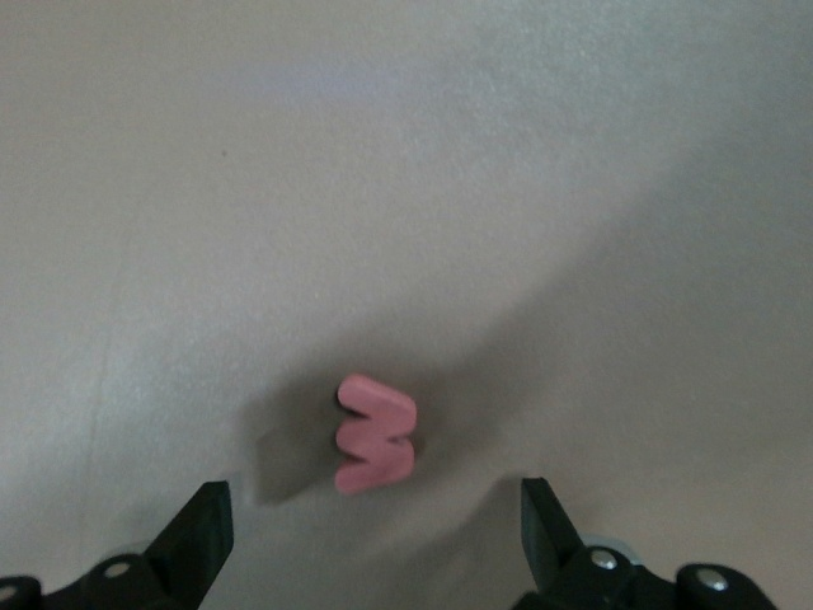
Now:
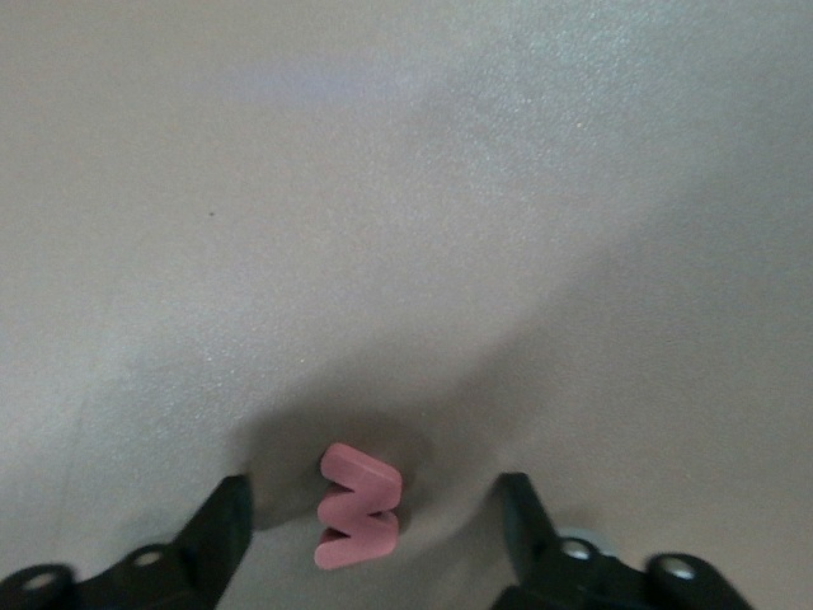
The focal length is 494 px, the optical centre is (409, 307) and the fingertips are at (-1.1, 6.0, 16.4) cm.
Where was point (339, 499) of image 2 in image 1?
[357, 426]
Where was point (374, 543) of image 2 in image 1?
[391, 467]
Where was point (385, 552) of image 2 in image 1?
[402, 475]
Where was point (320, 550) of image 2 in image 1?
[340, 476]
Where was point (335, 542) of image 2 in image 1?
[354, 467]
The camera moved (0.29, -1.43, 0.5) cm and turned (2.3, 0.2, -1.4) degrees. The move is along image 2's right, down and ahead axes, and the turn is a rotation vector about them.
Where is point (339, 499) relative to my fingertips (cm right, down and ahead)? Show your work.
Match in image 1: (357, 426)
Lens distortion: small
Without the rotation = (357, 426) rotated by (-2.3, -0.2, 1.4) degrees = (352, 446)
Shift in y = 446 - 499 = -53 px
Pixels from centre = 446 - 307 = 139 px
Depth = (focal length · move down - pixels from centre · move ahead) / shift = (494 · (-1.43) - 139 · 0.5) / (-53) = (-706.42 - 69.5) / (-53) = -775.92 / (-53) = 14.6 cm
Right of the camera = (x - centre x) · depth / focal length = (339 - 409) · 14.6 / 494 = -2.1 cm
Down from the camera = (y - centre y) · depth / focal length = (499 - 307) · 14.6 / 494 = 5.7 cm
Offset = (right, down, depth) - fingertips = (-2.1, 5.7, 14.6) - (-1.1, 6.0, 16.4) = (-1.0, -0.3, -1.8) cm
Would closing now pinch that exact spot? yes
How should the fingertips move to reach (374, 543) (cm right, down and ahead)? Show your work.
Match in image 1: (391, 467)
Lens distortion: small
Without the rotation = (391, 467) rotated by (-2.3, -0.2, 1.4) degrees = (385, 489)
Shift in y = 489 - 543 = -54 px
Pixels from centre = 489 - 307 = 182 px
Depth = (focal length · move down - pixels from centre · move ahead) / shift = (494 · (-1.43) - 182 · 0.5) / (-54) = (-706.42 - 91) / (-54) = -797.42 / (-54) = 14.8 cm
Right of the camera = (x - centre x) · depth / focal length = (374 - 409) · 14.8 / 494 = -1.0 cm
Down from the camera = (y - centre y) · depth / focal length = (543 - 307) · 14.8 / 494 = 7.1 cm
Offset = (right, down, depth) - fingertips = (-1.0, 7.1, 14.8) - (-1.1, 6.0, 16.4) = (0.1, 1.1, -1.6) cm
Would closing now pinch that exact spot? yes
